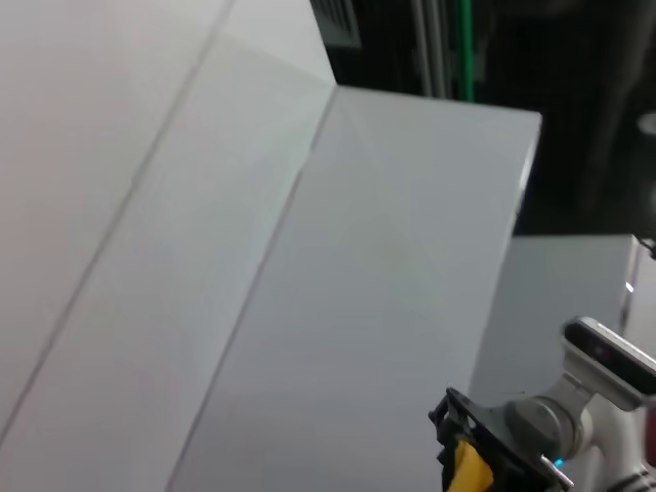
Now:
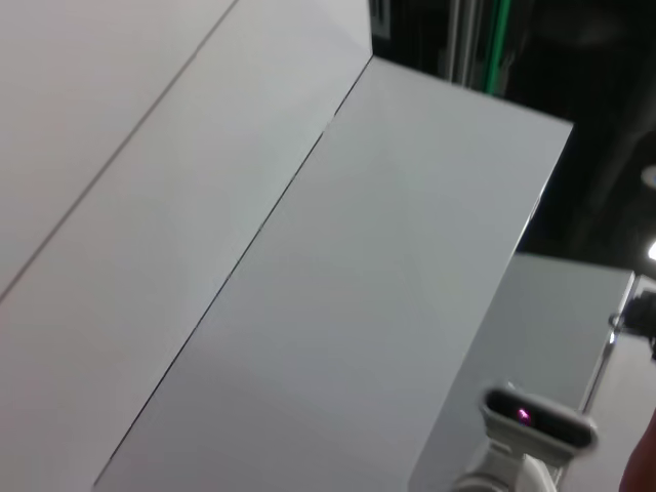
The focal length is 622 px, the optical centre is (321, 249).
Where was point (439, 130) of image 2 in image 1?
[412, 145]
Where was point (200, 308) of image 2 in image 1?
[216, 362]
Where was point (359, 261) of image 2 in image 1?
[358, 287]
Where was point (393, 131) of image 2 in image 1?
[368, 154]
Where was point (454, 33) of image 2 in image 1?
[422, 30]
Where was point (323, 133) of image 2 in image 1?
[302, 169]
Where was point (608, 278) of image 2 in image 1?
[611, 246]
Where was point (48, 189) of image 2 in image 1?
[45, 295]
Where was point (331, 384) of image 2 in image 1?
[353, 412]
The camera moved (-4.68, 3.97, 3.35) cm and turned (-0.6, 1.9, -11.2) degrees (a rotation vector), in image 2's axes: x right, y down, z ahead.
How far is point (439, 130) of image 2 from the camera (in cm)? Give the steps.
Match in image 1: (412, 145)
Lens distortion: small
With the camera's turn undone = (412, 145) rotated by (0.6, -1.9, 11.2) degrees = (410, 156)
Disparity in x = 410 − 439 = -29 px
Pixels from centre = 410 − 321 = 89 px
Depth = (focal length × move right − pixels from centre × move ahead) / disparity = (622 × (-4.68) − 89 × 3.35) / (-29) = (-2910.96 − 298.15) / (-29) = -3209.11 / (-29) = 110.7 cm
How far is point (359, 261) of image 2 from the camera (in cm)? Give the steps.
Match in image 1: (358, 287)
Lens distortion: small
With the camera's turn undone = (358, 287) rotated by (0.6, -1.9, 11.2) degrees = (330, 285)
Disparity in x = 330 − 359 = -29 px
Pixels from centre = 330 − 321 = 9 px
Depth = (focal length × move right − pixels from centre × move ahead) / disparity = (622 × (-4.68) − 9 × 3.35) / (-29) = (-2910.96 − 30.15) / (-29) = -2941.11 / (-29) = 101.4 cm
